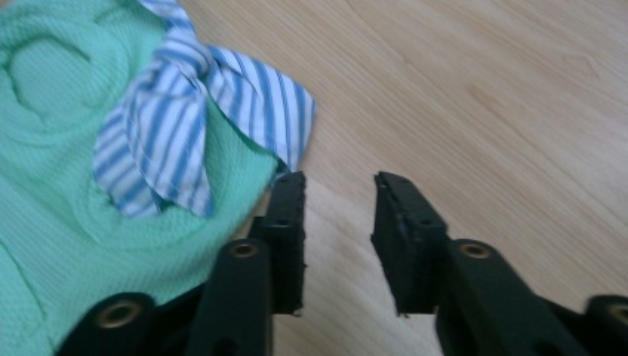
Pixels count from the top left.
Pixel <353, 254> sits 14.1 centimeters from the camera.
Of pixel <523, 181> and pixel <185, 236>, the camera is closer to pixel <185, 236>.
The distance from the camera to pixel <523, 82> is 17.2 centimeters.
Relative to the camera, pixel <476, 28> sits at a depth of 18.3 centimeters.
